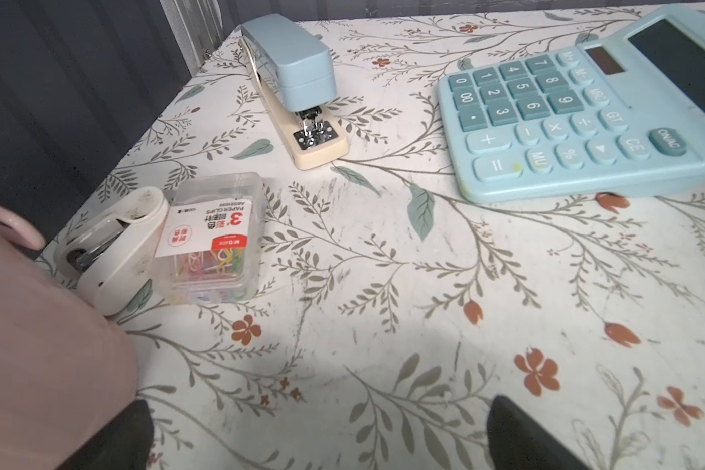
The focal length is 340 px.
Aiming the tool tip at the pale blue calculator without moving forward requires 0.17 m to the right and 0.06 m up.
